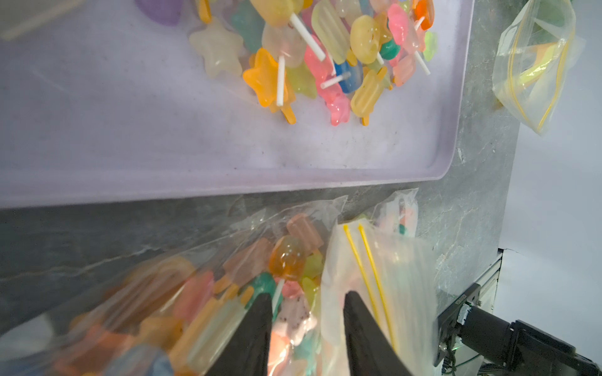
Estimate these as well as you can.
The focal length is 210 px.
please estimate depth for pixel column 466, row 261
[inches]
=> That's 14.0 inches.
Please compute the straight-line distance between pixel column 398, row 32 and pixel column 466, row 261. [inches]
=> Straight line: 14.7 inches.
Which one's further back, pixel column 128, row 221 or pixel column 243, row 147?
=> Pixel column 243, row 147, it's more distant.
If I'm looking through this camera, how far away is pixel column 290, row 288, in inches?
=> It's about 4.5 inches away.
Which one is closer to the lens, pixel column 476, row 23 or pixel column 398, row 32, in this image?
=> Pixel column 398, row 32, it seems.
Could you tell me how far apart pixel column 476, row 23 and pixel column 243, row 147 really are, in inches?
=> Estimated: 12.8 inches.
